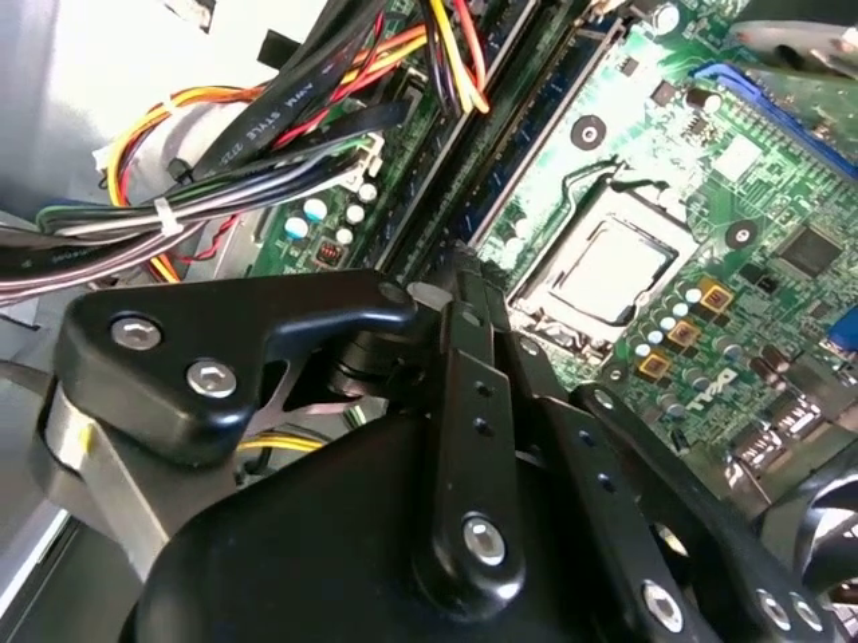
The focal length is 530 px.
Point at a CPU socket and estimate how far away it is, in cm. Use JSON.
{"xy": [621, 248], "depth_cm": 19.5}
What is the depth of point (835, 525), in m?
0.193
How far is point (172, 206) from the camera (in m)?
0.117
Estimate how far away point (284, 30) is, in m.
0.120
